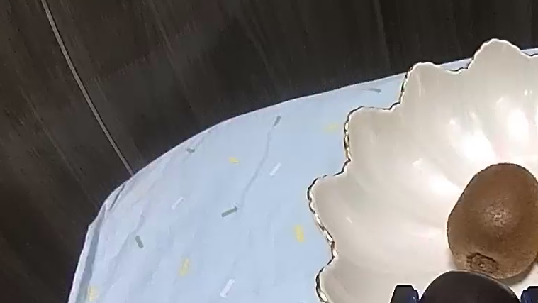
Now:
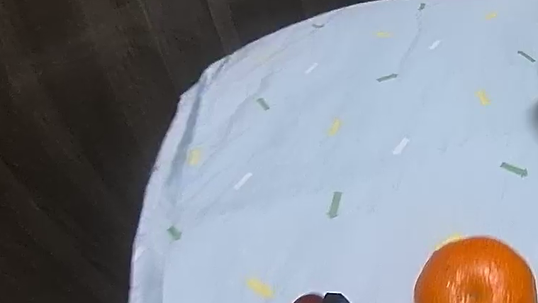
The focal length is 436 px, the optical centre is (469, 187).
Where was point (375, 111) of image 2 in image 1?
[215, 250]
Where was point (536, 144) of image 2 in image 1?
hidden
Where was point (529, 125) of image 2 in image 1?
hidden
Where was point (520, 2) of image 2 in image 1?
[367, 104]
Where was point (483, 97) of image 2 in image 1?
[301, 230]
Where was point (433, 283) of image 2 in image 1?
out of view
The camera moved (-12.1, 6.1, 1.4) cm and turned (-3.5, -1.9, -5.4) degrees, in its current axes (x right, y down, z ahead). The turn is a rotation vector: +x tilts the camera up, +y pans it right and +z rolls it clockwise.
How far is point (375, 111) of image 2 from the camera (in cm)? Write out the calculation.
Same point in image 1: (215, 250)
Lens distortion: too large to triangulate
Depth ~ 27.4 cm
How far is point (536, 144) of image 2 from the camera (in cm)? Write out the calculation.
Same point in image 1: hidden, so can't triangulate
Depth ~ 25.4 cm
